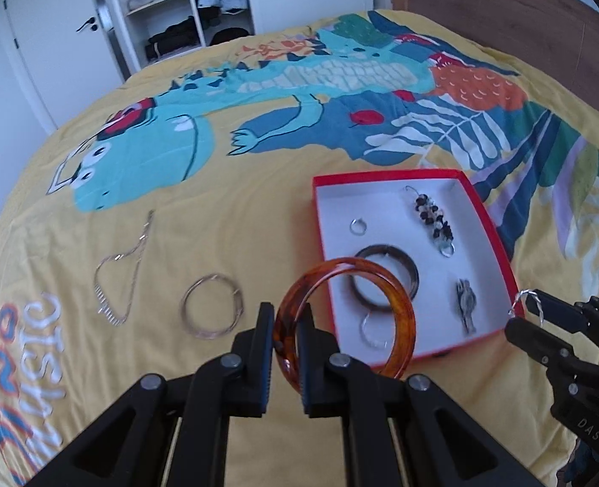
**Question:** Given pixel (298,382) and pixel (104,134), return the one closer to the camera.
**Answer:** pixel (298,382)

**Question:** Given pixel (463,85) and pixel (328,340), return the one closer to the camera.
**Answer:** pixel (328,340)

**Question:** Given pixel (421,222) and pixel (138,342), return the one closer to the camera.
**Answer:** pixel (138,342)

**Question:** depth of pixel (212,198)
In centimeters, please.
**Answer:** 32.8 cm

